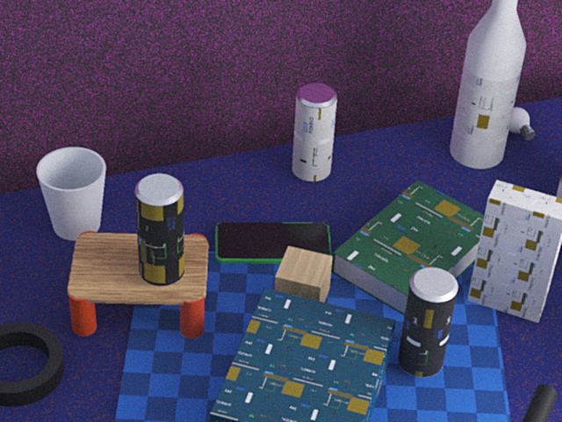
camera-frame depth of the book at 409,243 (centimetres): 153
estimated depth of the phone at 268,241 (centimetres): 156
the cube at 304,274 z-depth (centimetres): 145
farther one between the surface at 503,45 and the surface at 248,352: surface at 503,45
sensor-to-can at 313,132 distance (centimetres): 160
